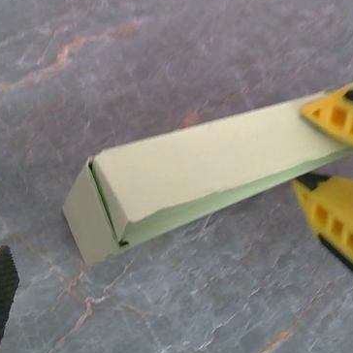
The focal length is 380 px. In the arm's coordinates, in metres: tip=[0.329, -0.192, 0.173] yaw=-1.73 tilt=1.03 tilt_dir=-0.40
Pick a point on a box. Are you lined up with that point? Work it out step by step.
Box: pixel (203, 169)
Spot straight below the gripper: (94, 314)
Offset right in the picture ≈ 0.026 m
Offset up in the picture ≈ 0.052 m
Picture right, in the arm's axes = (cos(yaw), sin(yaw)) = (cos(-1.73), sin(-1.73)) = (-0.159, -0.987)
Picture up, in the arm's axes = (-sin(yaw), cos(yaw)) = (0.987, -0.159)
Move = offset right × picture right + offset up × picture up = 0.026 × (-0.159, -0.987) + 0.052 × (0.987, -0.159) = (0.047, -0.034) m
Goal = tip + move = (0.329, -0.192) + (0.047, -0.034) = (0.376, -0.226) m
Length of the move = √(0.047² + (-0.034)²) = 0.058 m
Lined up (within 0.02 m)? 0.058 ≥ 0.02, so no
